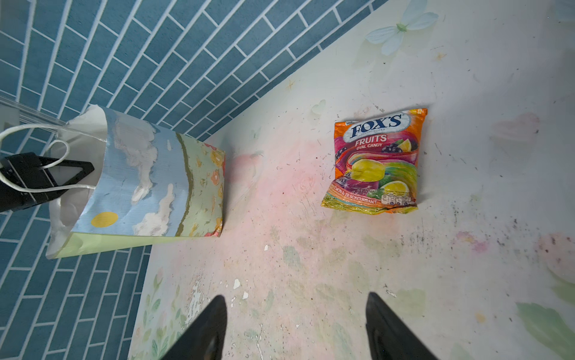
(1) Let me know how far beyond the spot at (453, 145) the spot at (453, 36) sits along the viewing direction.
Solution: 0.043 m
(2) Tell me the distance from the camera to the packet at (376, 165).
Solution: 0.269 m
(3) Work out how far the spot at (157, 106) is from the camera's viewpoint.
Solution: 0.627 m
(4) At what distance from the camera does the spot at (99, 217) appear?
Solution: 0.316 m
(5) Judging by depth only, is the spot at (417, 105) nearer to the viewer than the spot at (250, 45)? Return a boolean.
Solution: True
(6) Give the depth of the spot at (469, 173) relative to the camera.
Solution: 0.242 m
